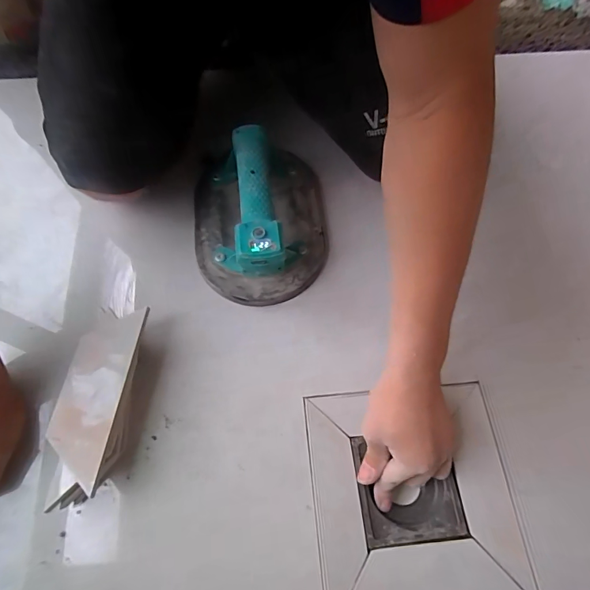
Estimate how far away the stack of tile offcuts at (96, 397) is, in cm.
38.9
